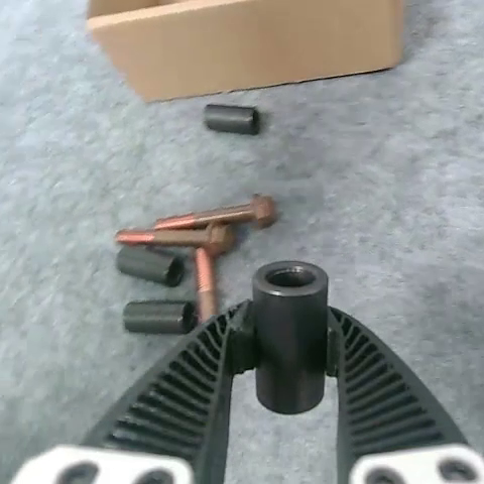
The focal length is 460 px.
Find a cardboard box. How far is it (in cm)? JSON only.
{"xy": [187, 47], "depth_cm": 28.6}
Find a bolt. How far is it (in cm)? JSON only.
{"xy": [216, 239], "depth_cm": 25.6}
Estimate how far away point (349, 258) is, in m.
0.25
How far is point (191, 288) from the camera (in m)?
0.26
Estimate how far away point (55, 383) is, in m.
0.25
